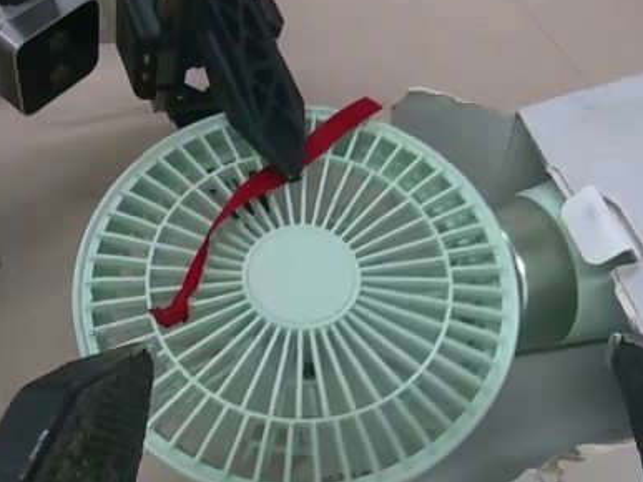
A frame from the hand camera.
Query: How far back from the lens is the spot at (502, 183)? Use centimeters.
Result: Maybe 30.7 cm.
Query: How far back from the lens is the spot at (279, 286)? Use centimeters.
Result: Maybe 20.6 cm.
Query: How far back from the lens is the spot at (266, 240)? Use centimeters.
Result: Maybe 21.5 cm.
Query: How far back from the lens is the spot at (406, 353)? Use centimeters.
Result: Maybe 19.5 cm.
Query: How far back from the lens is the spot at (95, 5)? Use centimeters.
Result: Maybe 25.4 cm.
Query: How far back from the lens is the spot at (215, 308)? Use centimeters.
Result: Maybe 20.1 cm.
Query: How long would a straight line from the spot at (95, 5) to the spot at (502, 183) be? Use centimeters.
Result: Best guess: 18.8 cm.
